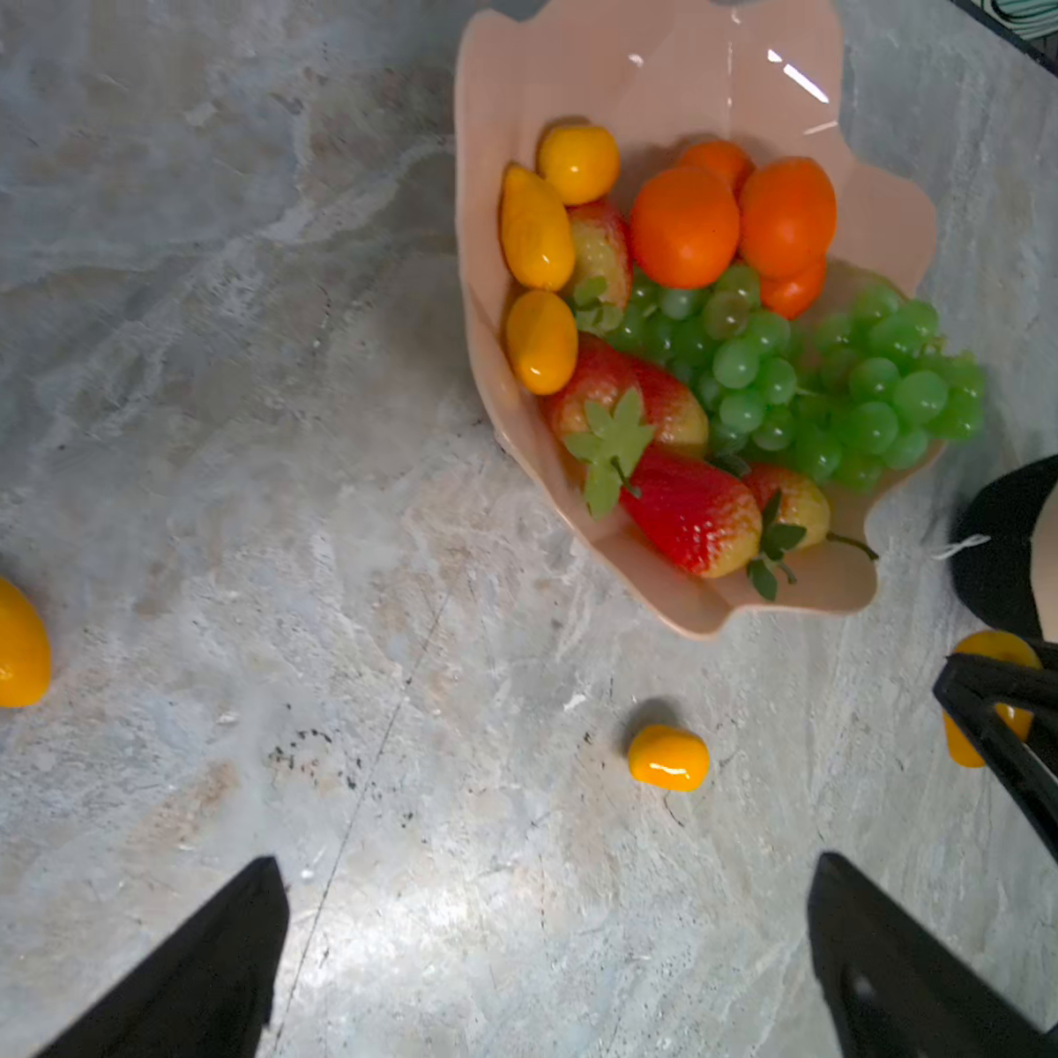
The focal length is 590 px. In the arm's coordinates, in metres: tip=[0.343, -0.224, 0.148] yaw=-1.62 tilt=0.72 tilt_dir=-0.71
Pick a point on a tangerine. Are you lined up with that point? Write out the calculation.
Tangerine: at (681, 207)
Where the gripper would land if it went straight down: (370, 716)
Offset right in the image ≈ 0.098 m
Offset up in the image ≈ 0.176 m
Image right, in the arm's axes = (cos(yaw), sin(yaw)) = (cos(-1.62), sin(-1.62)) = (-0.049, -0.999)
Image up, in the arm's axes = (-sin(yaw), cos(yaw)) = (0.999, -0.049)
Move = offset right × image right + offset up × image up = 0.098 × (-0.049, -0.999) + 0.176 × (0.999, -0.049) = (0.171, -0.107) m
Goal = tip + move = (0.343, -0.224) + (0.171, -0.107) = (0.514, -0.331) m
Distance to move = √(0.171² + (-0.107)²) = 0.202 m
Lined up (within 0.02 m)? 0.202 ≥ 0.02, so no
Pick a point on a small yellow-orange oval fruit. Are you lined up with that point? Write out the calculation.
Small yellow-orange oval fruit: at (670, 755)
Where the gripper would land if it went straight down: (370, 716)
Offset right in the image ≈ 0.123 m
Offset up in the image ≈ -0.025 m
Image right, in the arm's axes = (cos(yaw), sin(yaw)) = (cos(-1.62), sin(-1.62)) = (-0.049, -0.999)
Image up, in the arm's axes = (-sin(yaw), cos(yaw)) = (0.999, -0.049)
Move = offset right × image right + offset up × image up = 0.123 × (-0.049, -0.999) + (-0.025) × (0.999, -0.049) = (-0.031, -0.122) m
Goal = tip + move = (0.343, -0.224) + (-0.031, -0.122) = (0.312, -0.346) m
Distance to move = √((-0.031)² + (-0.122)²) = 0.126 m
Lined up (within 0.02 m)? 0.126 ≥ 0.02, so no
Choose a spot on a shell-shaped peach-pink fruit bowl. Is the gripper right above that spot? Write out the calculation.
Shell-shaped peach-pink fruit bowl: at (670, 71)
Where the gripper would land if it went straight down: (370, 716)
Offset right in the image ≈ 0.109 m
Offset up in the image ≈ 0.244 m
Image right, in the arm's axes = (cos(yaw), sin(yaw)) = (cos(-1.62), sin(-1.62)) = (-0.049, -0.999)
Image up, in the arm's axes = (-sin(yaw), cos(yaw)) = (0.999, -0.049)
Move = offset right × image right + offset up × image up = 0.109 × (-0.049, -0.999) + 0.244 × (0.999, -0.049) = (0.238, -0.121) m
Goal = tip + move = (0.343, -0.224) + (0.238, -0.121) = (0.581, -0.345) m
Distance to move = √(0.238² + (-0.121)²) = 0.267 m
Lined up (within 0.02 m)? 0.267 ≥ 0.02, so no
